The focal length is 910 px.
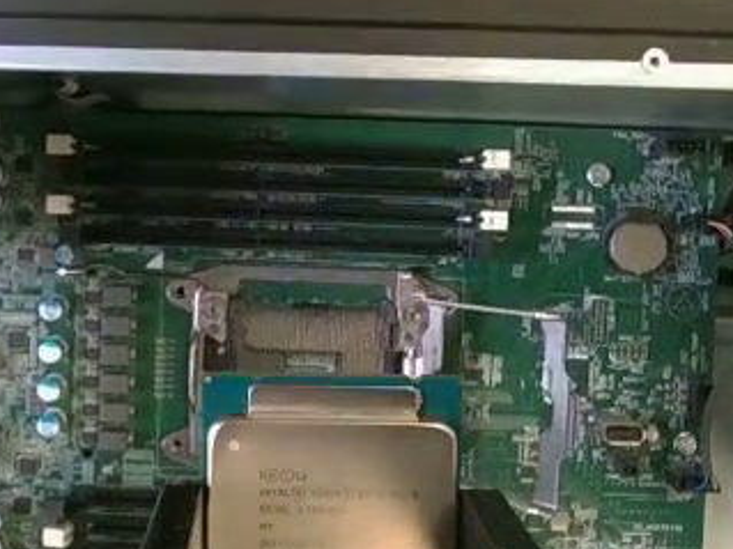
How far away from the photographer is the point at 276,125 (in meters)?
0.32

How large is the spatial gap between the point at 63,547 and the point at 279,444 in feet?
0.65

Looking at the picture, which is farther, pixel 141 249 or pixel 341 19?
pixel 141 249

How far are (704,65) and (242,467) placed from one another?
0.12 meters

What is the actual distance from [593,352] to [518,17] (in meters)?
0.19

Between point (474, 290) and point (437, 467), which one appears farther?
point (474, 290)

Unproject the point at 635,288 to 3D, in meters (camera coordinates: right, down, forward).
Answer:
(0.096, 0.005, 0.341)

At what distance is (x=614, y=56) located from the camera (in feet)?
0.59

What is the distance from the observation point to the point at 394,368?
0.33 meters

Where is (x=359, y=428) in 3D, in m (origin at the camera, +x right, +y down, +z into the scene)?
(-0.001, 0.024, 0.145)

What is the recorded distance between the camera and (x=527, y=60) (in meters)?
0.18

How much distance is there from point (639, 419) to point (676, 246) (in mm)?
63

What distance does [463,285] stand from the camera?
0.33 meters

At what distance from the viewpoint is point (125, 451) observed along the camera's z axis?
32.5 centimetres

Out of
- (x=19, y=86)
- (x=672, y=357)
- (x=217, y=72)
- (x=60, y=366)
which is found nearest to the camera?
(x=217, y=72)

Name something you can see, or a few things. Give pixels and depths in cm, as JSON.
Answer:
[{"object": "cpu", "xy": [332, 527], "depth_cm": 14.4}]

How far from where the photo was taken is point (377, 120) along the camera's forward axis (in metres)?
0.33

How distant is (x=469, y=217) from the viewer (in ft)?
1.07
